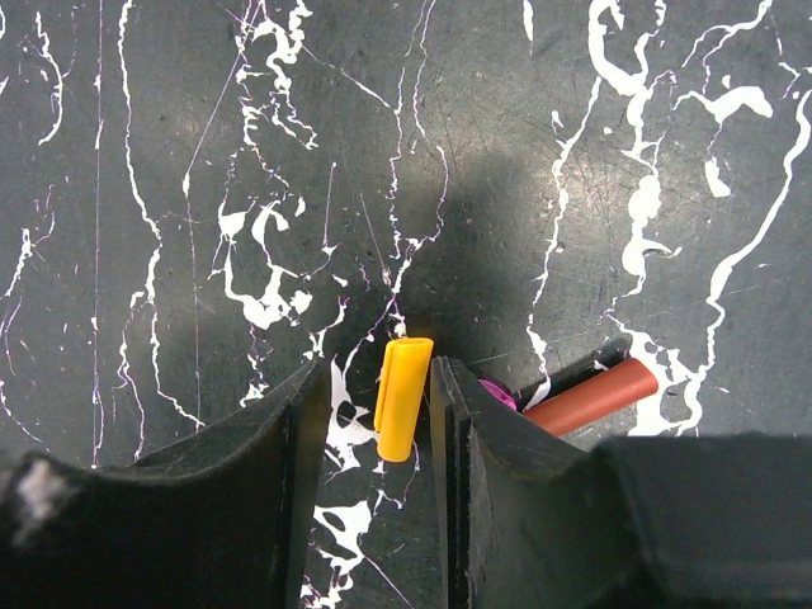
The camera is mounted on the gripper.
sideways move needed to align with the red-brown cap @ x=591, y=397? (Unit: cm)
6.2 cm to the right
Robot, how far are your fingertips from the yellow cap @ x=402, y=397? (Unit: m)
~0.016 m
